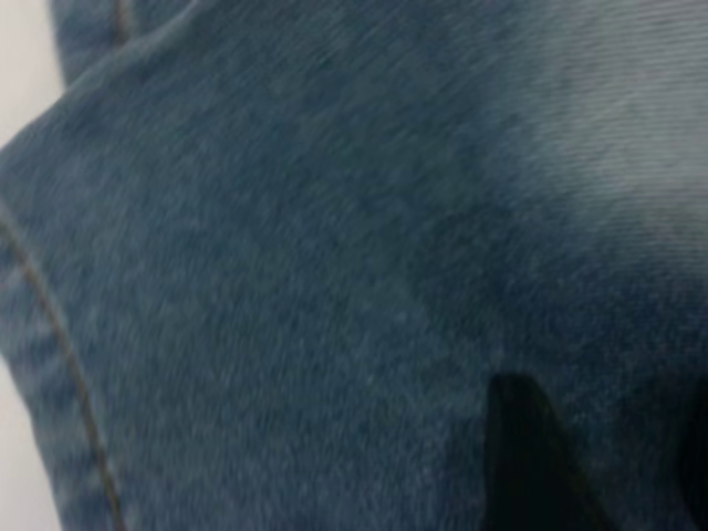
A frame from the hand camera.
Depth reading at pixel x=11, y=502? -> 14.7 centimeters.
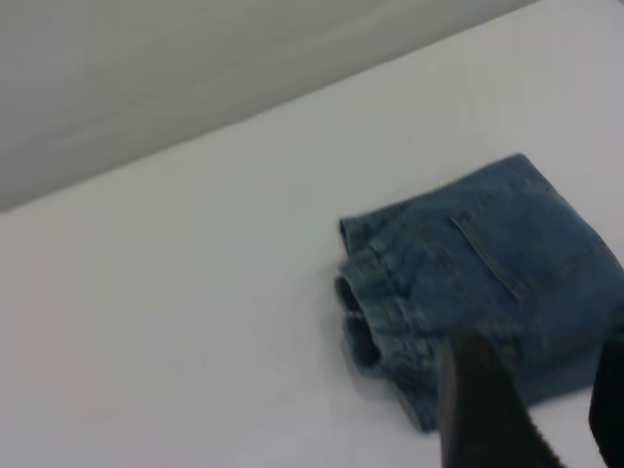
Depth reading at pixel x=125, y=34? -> 68.7 centimeters.
